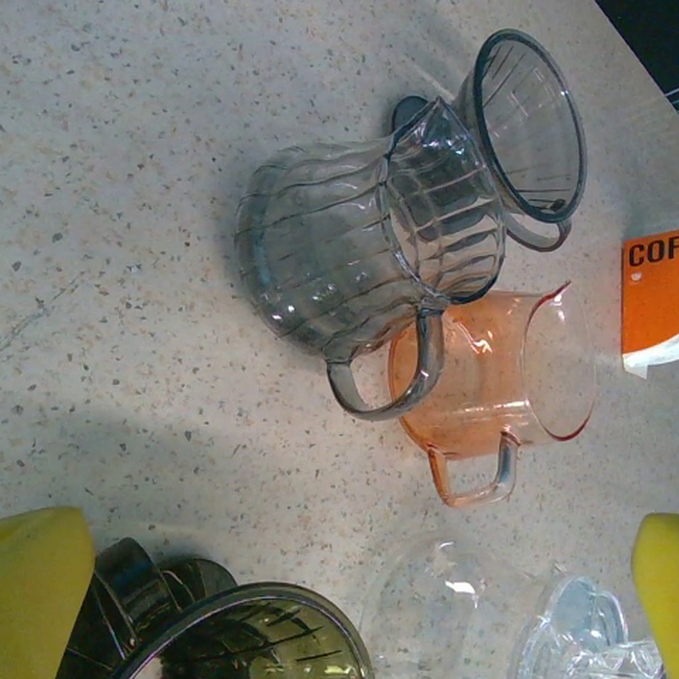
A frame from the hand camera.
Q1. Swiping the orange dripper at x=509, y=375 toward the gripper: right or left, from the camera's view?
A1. Left

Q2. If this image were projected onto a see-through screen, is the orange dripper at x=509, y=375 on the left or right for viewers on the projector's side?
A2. Right

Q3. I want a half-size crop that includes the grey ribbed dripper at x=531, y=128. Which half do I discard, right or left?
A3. Left

